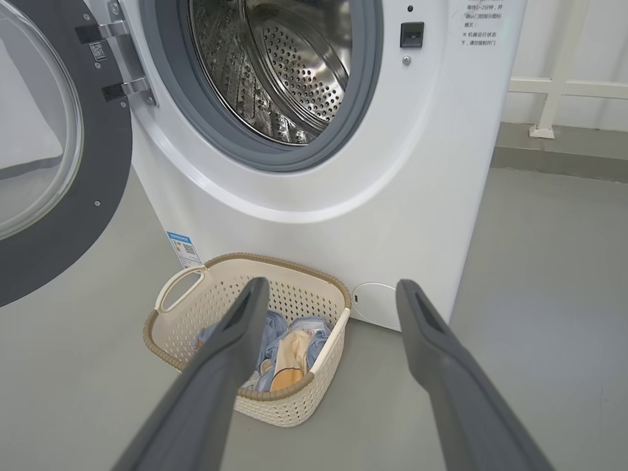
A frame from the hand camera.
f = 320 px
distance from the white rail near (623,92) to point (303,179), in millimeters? Close to 968 mm.
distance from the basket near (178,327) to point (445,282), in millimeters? Close to 410 mm.
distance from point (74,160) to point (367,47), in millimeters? Close to 388 mm.
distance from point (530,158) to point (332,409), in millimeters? Close to 890 mm.
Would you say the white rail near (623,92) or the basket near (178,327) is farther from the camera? The white rail sits farther back.
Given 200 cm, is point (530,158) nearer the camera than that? Yep.
